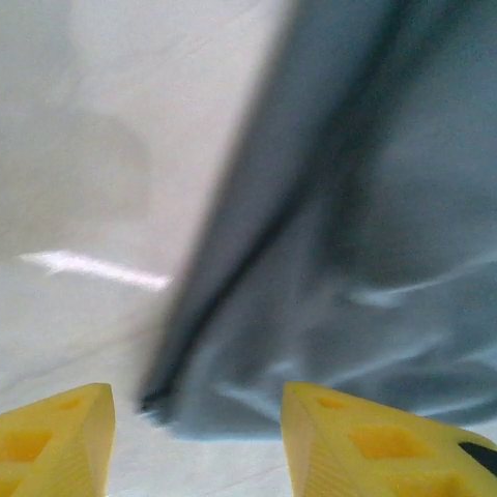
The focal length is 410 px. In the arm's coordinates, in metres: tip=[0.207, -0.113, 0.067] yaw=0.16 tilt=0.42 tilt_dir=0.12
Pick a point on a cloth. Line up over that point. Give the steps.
Cloth: at (361, 268)
Spot straight below the gripper: (134, 294)
Error right in the picture ≈ 0.085 m
Error up in the picture ≈ -0.004 m
Picture right, in the arm's axes = (cos(yaw), sin(yaw)) = (cos(0.16), sin(0.16)) = (0.987, 0.159)
Picture up, in the arm's axes = (-sin(yaw), cos(yaw)) = (-0.159, 0.987)
Move = error right × picture right + error up × picture up = 0.085 × (0.987, 0.159) + (-0.004) × (-0.159, 0.987) = (0.085, 0.010) m
Target = tip + move = (0.207, -0.113) + (0.085, 0.010) = (0.292, -0.103) m
Distance to move = √(0.085² + 0.010²) = 0.086 m
Lined up to begin with (within 0.02 m)? 0.086 ≥ 0.02, so no
